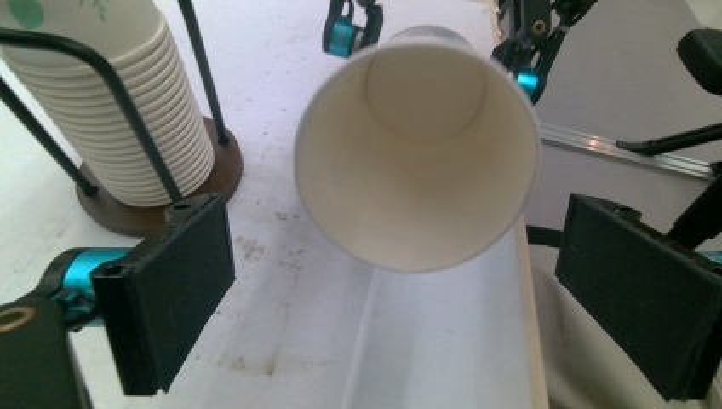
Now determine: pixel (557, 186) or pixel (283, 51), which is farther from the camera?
pixel (557, 186)

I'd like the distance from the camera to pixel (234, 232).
24.4cm

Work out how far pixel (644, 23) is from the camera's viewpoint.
168.1cm

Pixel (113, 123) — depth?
18.4cm

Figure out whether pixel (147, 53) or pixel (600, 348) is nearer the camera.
pixel (147, 53)

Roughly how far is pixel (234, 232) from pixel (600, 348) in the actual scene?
32.8cm

